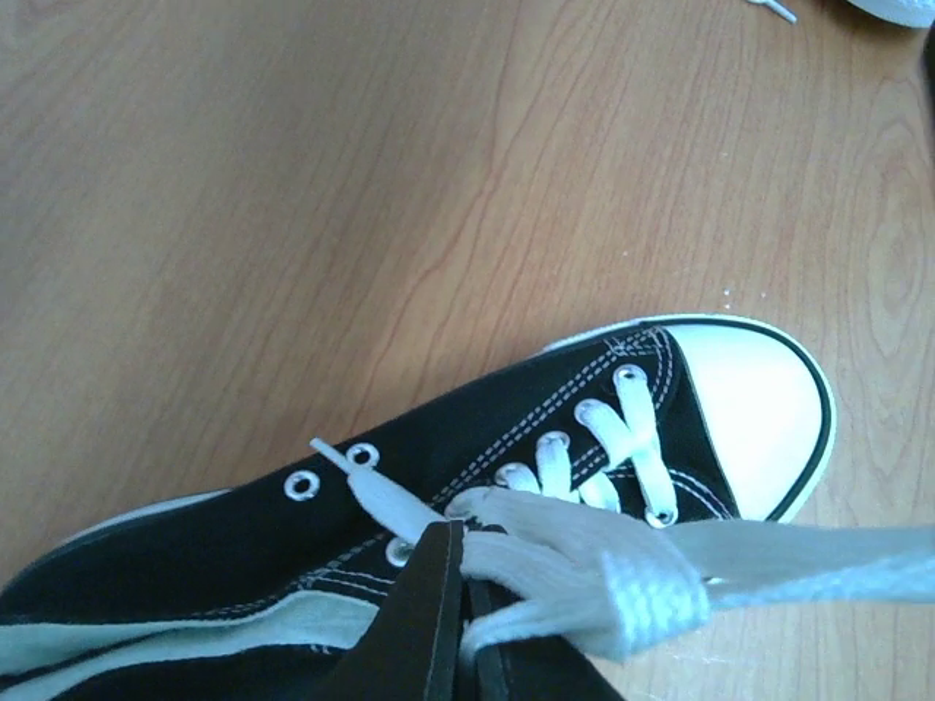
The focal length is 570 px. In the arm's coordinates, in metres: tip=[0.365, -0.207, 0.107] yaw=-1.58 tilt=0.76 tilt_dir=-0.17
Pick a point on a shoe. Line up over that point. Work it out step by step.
Shoe: at (682, 416)
Going straight down, the gripper lands at: (466, 559)
Error right in the picture ≈ 0.075 m
Error up in the picture ≈ 0.039 m
Picture right, in the arm's axes = (cos(yaw), sin(yaw)) = (cos(-1.58), sin(-1.58)) = (-0.009, -1.000)
Picture up, in the arm's axes = (-sin(yaw), cos(yaw)) = (1.000, -0.009)
Move = error right * picture right + error up * picture up = 0.075 * (-0.009, -1.000) + 0.039 * (1.000, -0.009) = (0.038, -0.075) m
New position = tip + move = (0.365, -0.207) + (0.038, -0.075) = (0.403, -0.282) m
Distance to move = sqrt(0.038^2 + (-0.075)^2) = 0.084 m
Lined up already (within 0.02 m)? 0.084 >= 0.02, so no
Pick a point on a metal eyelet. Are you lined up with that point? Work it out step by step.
Metal eyelet: at (303, 482)
Going straight down, the gripper lands at: (466, 559)
Error right in the picture ≈ -0.035 m
Error up in the picture ≈ 0.018 m
Picture right, in the arm's axes = (cos(yaw), sin(yaw)) = (cos(-1.58), sin(-1.58)) = (-0.009, -1.000)
Picture up, in the arm's axes = (-sin(yaw), cos(yaw)) = (1.000, -0.009)
Move = error right * picture right + error up * picture up = -0.035 * (-0.009, -1.000) + 0.018 * (1.000, -0.009) = (0.018, 0.035) m
New position = tip + move = (0.365, -0.207) + (0.018, 0.035) = (0.383, -0.172) m
Distance to move = sqrt(0.018^2 + 0.035^2) = 0.039 m
Lined up (within 0.02 m)? 0.039 >= 0.02, so no
